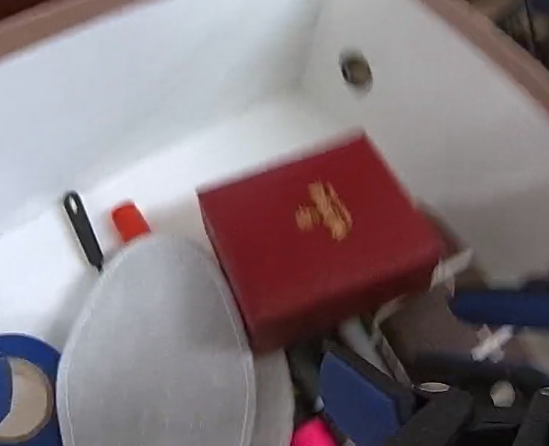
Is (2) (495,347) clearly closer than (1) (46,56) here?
No

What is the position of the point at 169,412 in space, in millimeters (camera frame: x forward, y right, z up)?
(195, -37, -70)

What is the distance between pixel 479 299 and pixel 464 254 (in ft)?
0.294

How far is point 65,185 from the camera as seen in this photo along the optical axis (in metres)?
0.248

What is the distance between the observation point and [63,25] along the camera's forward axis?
18.0 centimetres

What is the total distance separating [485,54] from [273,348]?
0.152m

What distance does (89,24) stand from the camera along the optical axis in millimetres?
187

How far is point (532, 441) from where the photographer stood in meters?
0.078

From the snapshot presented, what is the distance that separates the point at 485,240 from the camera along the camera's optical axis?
27.0 cm

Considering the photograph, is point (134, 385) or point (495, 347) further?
point (495, 347)

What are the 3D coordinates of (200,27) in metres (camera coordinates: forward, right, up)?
(0.231, -0.030, 0.085)

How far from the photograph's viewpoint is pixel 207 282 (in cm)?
22.0

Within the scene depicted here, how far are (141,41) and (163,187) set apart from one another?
9.0 centimetres

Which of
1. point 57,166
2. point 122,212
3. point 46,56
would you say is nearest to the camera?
point 46,56

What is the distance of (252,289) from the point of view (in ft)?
0.681

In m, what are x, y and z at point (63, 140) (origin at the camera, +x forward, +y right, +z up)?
(0.224, -0.089, 0.035)

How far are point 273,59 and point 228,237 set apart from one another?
11.5cm

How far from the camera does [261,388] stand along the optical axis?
20.6cm

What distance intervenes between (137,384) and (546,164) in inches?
7.59

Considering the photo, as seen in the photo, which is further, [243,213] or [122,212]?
[122,212]

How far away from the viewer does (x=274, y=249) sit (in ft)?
0.719

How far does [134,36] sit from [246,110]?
0.354ft

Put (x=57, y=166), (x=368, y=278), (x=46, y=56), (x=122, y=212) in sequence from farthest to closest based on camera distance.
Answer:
(x=122, y=212), (x=57, y=166), (x=368, y=278), (x=46, y=56)
